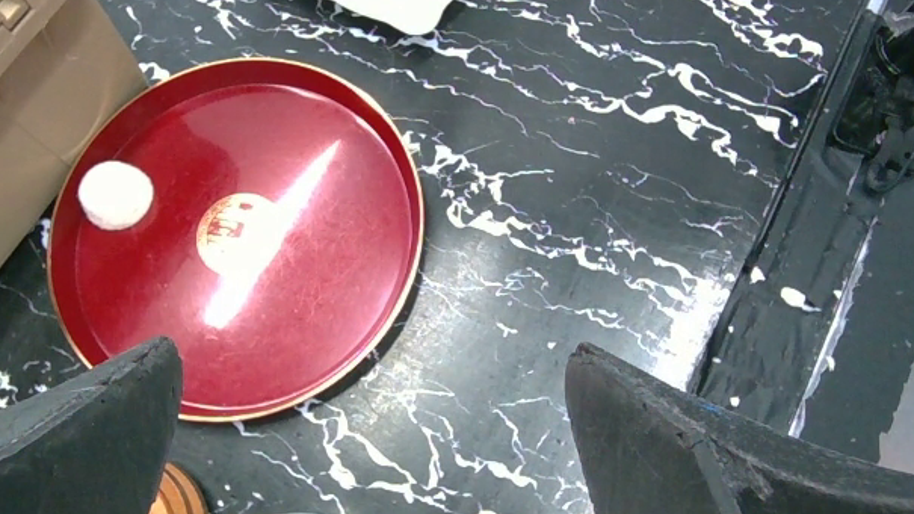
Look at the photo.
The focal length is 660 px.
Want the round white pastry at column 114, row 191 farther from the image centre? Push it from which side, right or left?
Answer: Right.
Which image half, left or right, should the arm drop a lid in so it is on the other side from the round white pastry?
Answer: Right.
